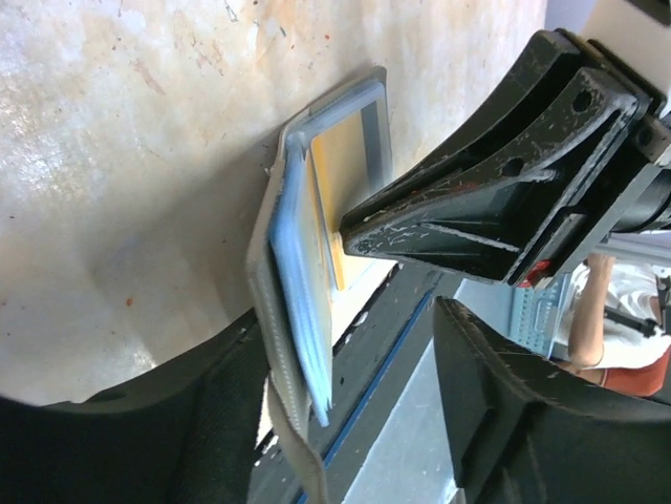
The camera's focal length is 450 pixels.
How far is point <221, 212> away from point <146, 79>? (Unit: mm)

I get 51 mm.

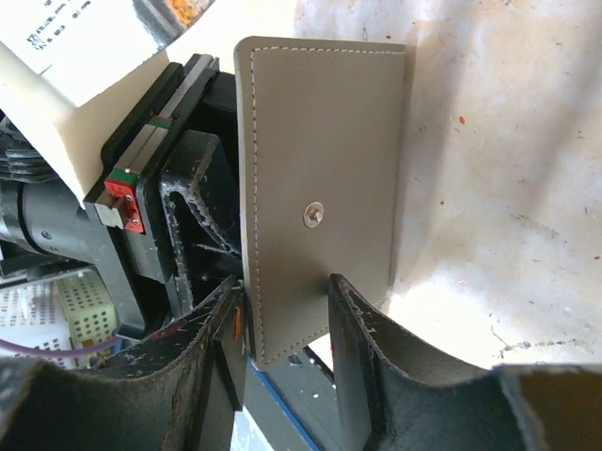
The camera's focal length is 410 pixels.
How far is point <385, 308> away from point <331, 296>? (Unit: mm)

I get 68 mm.

